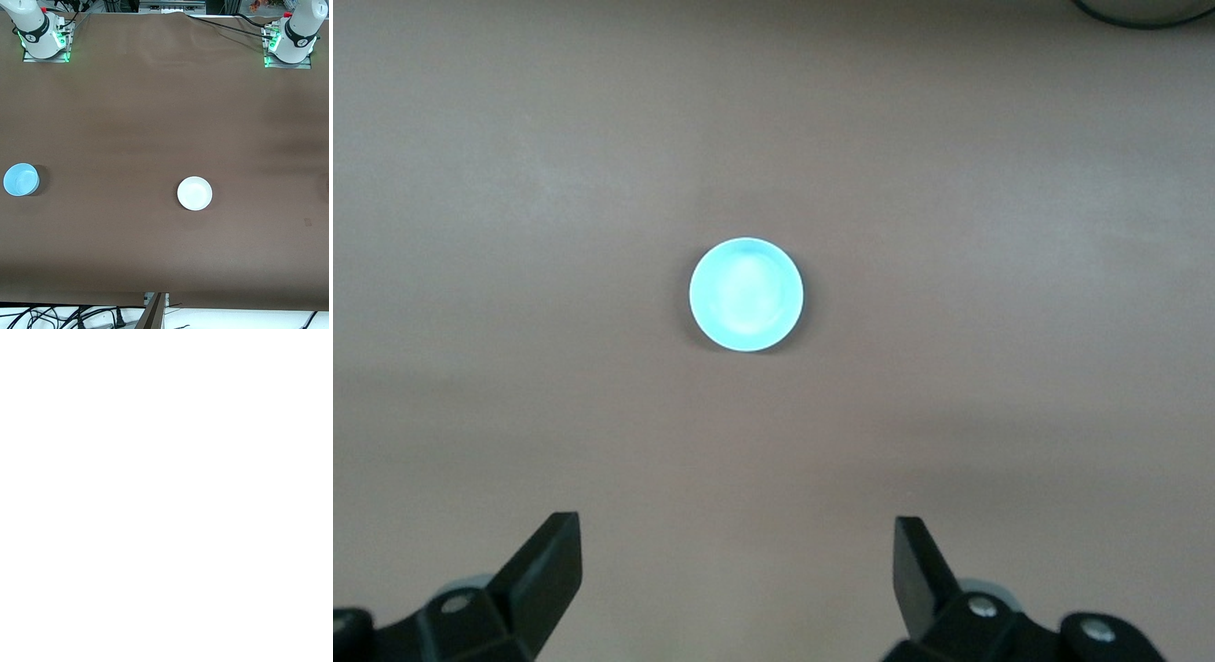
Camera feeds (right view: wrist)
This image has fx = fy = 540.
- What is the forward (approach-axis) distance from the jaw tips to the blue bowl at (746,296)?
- Still 17.3 in.
